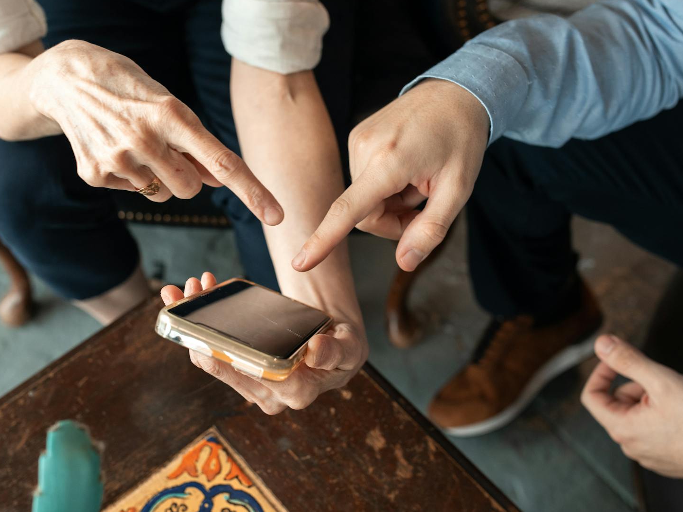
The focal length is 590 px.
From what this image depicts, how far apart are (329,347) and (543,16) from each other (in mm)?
464

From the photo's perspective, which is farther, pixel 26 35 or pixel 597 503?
pixel 597 503

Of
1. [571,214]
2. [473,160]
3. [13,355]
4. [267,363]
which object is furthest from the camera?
[13,355]

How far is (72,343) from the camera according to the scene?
1.22m

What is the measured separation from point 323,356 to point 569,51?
0.44m

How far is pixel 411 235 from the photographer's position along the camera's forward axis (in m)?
0.52

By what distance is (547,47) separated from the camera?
2.17 ft

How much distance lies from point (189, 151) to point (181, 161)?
32 mm

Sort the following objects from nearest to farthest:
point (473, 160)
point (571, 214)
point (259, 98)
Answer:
point (473, 160)
point (259, 98)
point (571, 214)

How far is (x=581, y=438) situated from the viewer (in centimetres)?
114

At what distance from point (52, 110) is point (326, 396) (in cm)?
40

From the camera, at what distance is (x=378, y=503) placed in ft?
1.97

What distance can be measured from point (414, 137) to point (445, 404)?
0.71 m

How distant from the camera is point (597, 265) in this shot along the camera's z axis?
1.37 meters

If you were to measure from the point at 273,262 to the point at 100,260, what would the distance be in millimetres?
306

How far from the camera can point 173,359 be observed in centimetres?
68

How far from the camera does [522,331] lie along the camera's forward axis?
111 cm

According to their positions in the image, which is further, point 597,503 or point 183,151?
point 597,503

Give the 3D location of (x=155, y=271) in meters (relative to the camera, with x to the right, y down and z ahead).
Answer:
(-0.42, 0.03, 1.32)

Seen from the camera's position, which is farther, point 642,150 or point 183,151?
point 642,150

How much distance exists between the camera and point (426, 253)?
525mm

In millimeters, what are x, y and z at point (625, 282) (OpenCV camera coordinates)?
(626, 58, 1346)

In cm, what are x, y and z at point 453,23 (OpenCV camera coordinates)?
(19, -39, 100)
